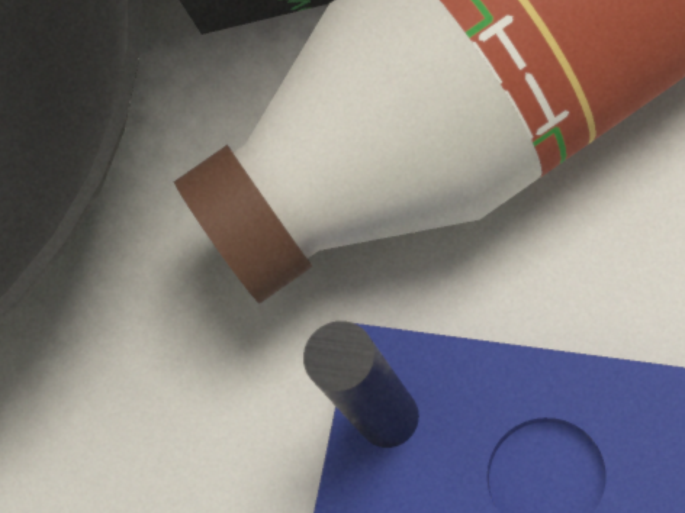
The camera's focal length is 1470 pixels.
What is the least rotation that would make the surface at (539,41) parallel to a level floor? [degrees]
34

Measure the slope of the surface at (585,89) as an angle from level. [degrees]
64

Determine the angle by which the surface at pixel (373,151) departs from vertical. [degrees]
49

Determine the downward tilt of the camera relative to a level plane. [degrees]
67

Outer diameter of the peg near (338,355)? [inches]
0.5

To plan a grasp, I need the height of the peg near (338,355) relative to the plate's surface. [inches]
1.8

